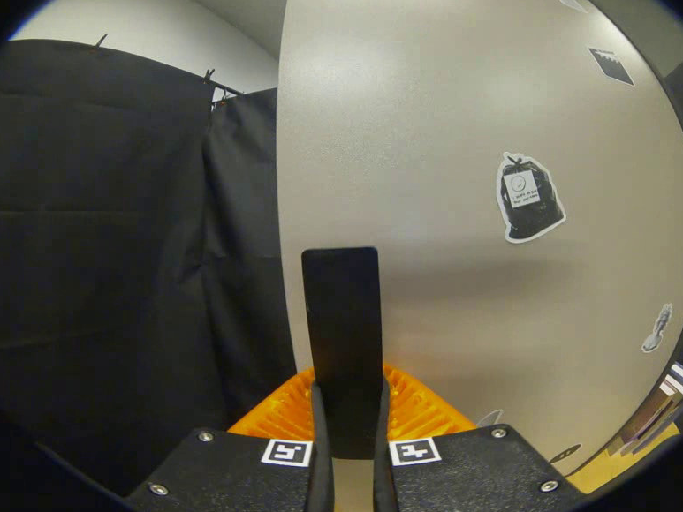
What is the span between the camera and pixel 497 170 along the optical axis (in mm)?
135

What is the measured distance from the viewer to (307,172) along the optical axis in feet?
0.516

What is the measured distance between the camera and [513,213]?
0.136 metres

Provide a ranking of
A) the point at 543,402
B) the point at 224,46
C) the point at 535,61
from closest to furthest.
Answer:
the point at 535,61
the point at 543,402
the point at 224,46

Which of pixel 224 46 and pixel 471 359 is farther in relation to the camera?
pixel 224 46

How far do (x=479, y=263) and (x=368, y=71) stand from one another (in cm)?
15.2

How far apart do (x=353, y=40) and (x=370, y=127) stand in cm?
8.8

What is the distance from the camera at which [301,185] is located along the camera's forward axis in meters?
0.159

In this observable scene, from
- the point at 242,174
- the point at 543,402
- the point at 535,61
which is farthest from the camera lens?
the point at 242,174

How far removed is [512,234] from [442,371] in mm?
105

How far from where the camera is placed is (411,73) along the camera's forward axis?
0.135 m

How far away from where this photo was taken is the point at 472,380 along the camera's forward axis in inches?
6.03

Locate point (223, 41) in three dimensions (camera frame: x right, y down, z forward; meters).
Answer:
(-1.007, -1.980, 1.508)

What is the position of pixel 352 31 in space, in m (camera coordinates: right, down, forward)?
(0.006, -0.184, 0.140)

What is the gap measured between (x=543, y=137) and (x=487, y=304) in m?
0.122

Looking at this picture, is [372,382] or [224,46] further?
[224,46]

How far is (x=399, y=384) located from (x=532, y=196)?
13.6 cm

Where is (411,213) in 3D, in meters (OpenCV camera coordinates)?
(0.038, -0.026, 0.149)

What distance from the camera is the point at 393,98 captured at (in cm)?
14.0

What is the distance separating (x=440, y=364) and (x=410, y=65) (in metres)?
0.215

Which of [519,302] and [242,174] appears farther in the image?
[242,174]

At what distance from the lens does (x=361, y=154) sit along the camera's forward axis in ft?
0.488

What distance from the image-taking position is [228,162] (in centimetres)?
46.5
